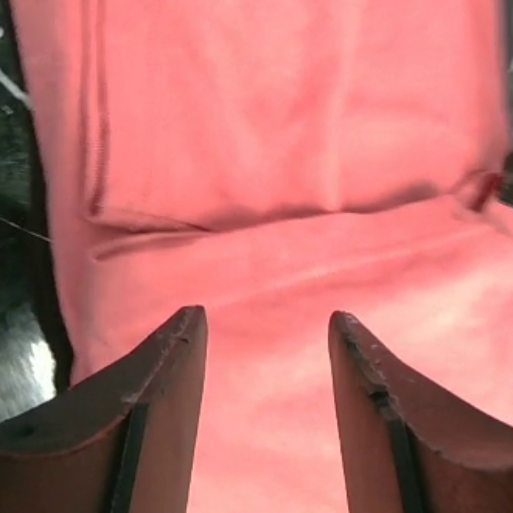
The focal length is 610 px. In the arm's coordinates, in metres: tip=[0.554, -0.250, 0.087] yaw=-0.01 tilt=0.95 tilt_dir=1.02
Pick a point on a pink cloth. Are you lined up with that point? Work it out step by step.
Pink cloth: pixel (272, 55)
Where the gripper would land if lowered straight down: (175, 295)
Error right in the image ≈ 0.038 m
Error up in the image ≈ 0.078 m
Image right, in the arm's axes = (cos(yaw), sin(yaw)) = (cos(-0.01), sin(-0.01)) = (1.000, -0.010)
Image up, in the arm's axes = (-sin(yaw), cos(yaw)) = (0.010, 1.000)
Move = error right × image right + error up × image up = 0.038 × (1.000, -0.010) + 0.078 × (0.010, 1.000) = (0.039, 0.078) m
Goal = tip + move = (0.554, -0.250) + (0.039, 0.078) = (0.593, -0.172) m
Distance to move = √(0.039² + 0.078²) = 0.087 m
Lined up (within 0.02 m)? 0.087 ≥ 0.02, so no
